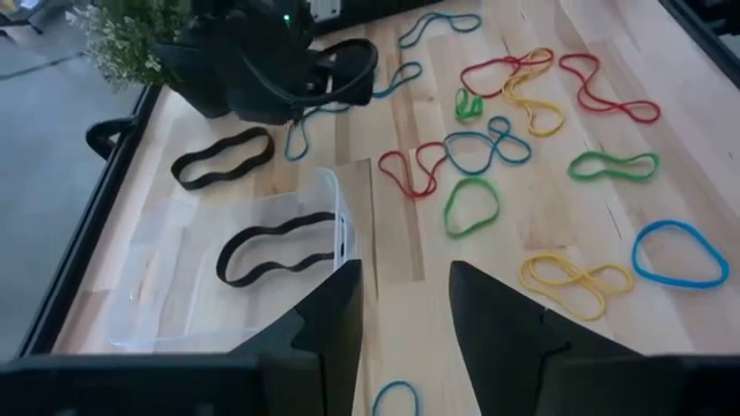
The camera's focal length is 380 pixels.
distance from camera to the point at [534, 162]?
About 36.7 cm.
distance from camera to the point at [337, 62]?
About 34.0 cm.
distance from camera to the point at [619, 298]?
About 28.4 cm.
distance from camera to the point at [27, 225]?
About 190.2 cm.
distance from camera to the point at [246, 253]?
About 39.5 cm.
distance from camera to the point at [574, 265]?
About 30.5 cm.
